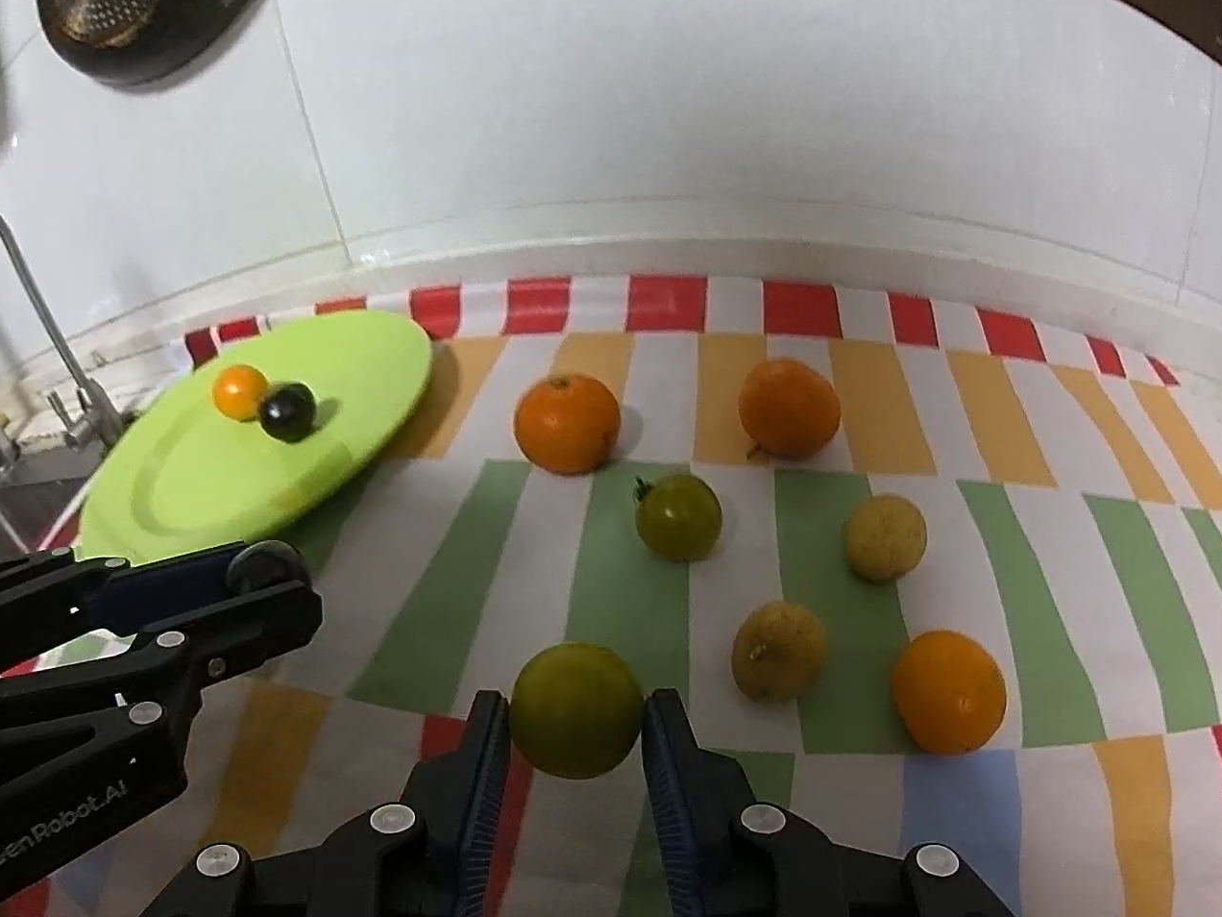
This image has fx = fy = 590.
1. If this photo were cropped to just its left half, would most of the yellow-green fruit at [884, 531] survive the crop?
No
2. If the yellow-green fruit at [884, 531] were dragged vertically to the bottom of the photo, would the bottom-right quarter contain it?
Yes
